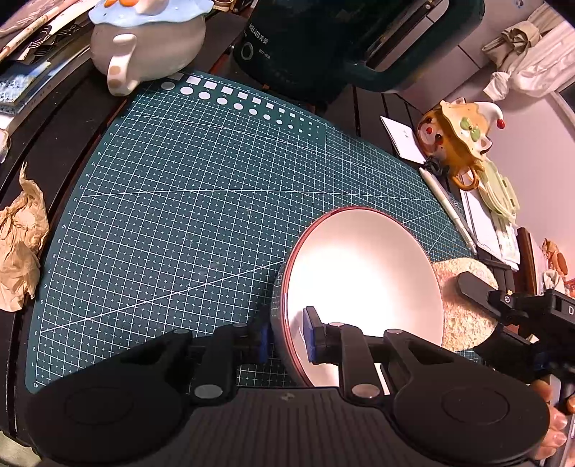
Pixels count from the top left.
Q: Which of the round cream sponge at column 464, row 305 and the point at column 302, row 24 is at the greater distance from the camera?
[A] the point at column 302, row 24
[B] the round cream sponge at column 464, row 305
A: A
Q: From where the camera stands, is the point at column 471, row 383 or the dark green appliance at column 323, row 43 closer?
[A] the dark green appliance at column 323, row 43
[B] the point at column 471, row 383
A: B
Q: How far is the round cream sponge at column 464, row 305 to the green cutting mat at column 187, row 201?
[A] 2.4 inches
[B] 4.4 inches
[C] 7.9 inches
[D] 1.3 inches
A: C
